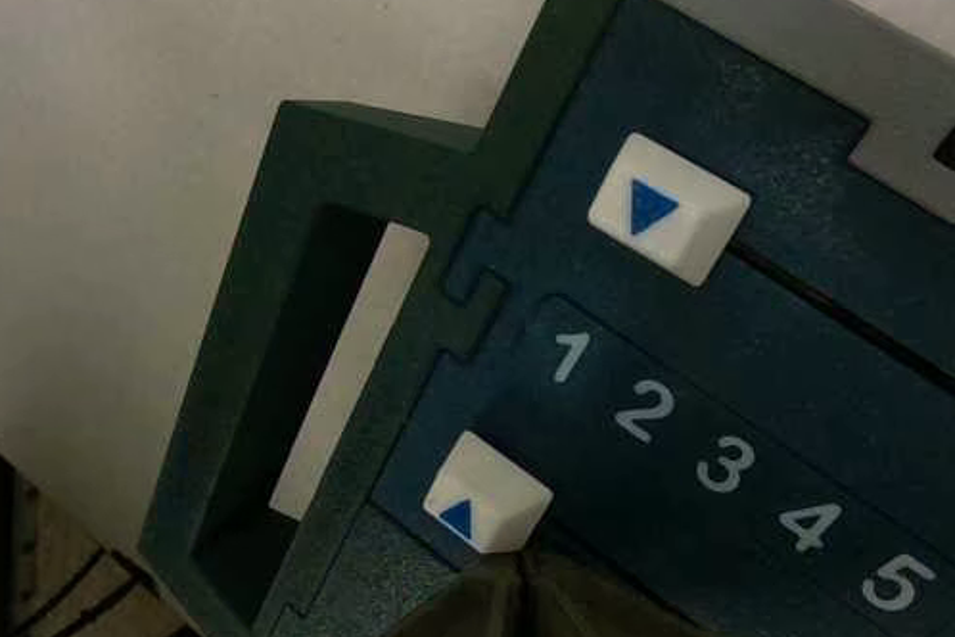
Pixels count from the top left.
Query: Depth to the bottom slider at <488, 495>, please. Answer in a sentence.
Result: The camera's distance to the bottom slider at <488, 495> comes out to 13.9 cm.
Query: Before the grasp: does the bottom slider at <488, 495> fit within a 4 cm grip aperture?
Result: yes
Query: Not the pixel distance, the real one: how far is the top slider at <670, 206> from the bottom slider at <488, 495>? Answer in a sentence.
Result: In the real scene, the top slider at <670, 206> and the bottom slider at <488, 495> are separated by 5.8 cm, point to point.
